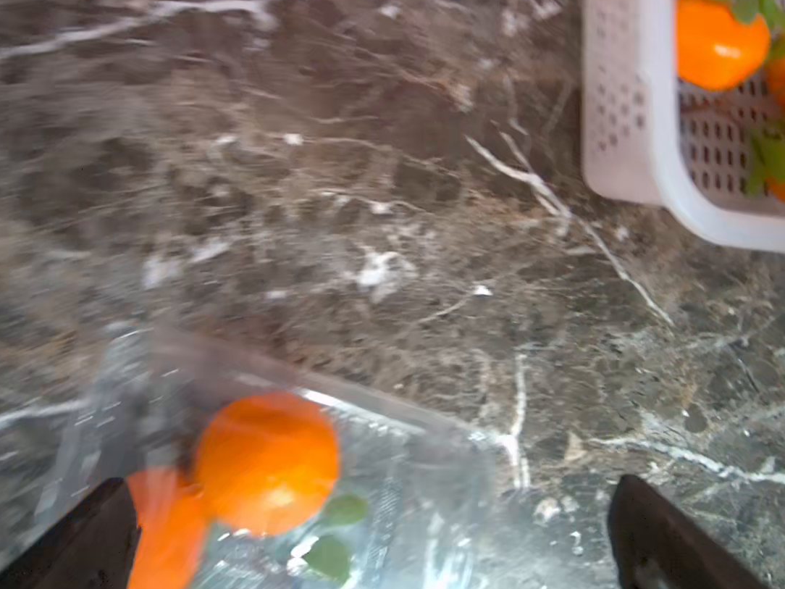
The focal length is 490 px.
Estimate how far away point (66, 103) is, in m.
0.253
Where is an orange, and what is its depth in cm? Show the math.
Pixel: (271, 448)
Opposite edges: (202, 490), (336, 436)
Size in the image = √((336 - 202)² + (490 - 436)²) = 144 px
Actual size ≈ 5.9 cm
Distance from the camera = focal length × actual size / size in the image = 490 × 5.9 / 144 = 20.1 cm
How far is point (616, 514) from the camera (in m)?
0.095
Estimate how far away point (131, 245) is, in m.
0.252
